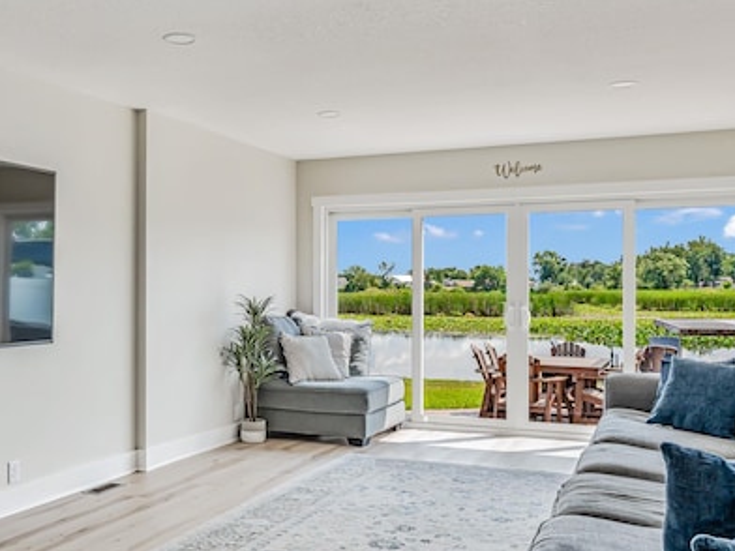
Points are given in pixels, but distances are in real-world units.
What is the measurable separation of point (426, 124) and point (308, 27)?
2412mm

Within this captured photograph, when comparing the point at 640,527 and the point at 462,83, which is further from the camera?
the point at 462,83

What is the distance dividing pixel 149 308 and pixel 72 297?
684 mm

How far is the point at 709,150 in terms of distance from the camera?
6.55 m

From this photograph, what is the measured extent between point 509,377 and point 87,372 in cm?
374

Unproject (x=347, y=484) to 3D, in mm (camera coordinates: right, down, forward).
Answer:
(-127, 1300, 4967)

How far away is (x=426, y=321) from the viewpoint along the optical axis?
7.38m

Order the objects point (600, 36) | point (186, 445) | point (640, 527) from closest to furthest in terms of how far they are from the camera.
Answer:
point (640, 527)
point (600, 36)
point (186, 445)

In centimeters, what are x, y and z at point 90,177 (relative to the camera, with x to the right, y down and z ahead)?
(-173, -62, 486)

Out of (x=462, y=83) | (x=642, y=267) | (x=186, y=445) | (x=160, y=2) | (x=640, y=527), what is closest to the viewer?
(x=640, y=527)

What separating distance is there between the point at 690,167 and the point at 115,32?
471cm

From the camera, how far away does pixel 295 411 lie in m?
6.46

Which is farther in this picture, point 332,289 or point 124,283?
point 332,289

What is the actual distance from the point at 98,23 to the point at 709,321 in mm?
5220

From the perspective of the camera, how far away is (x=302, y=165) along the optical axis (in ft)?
25.2

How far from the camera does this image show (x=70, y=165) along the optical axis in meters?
4.68

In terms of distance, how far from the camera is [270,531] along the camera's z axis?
12.9ft

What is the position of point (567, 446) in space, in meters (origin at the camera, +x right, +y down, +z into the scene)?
(1.55, 1.35, 6.45)

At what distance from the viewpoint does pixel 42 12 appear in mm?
3386

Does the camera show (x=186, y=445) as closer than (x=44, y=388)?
No

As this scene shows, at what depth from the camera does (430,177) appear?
7227 millimetres

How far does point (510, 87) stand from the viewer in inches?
194

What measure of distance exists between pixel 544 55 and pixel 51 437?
3451 millimetres
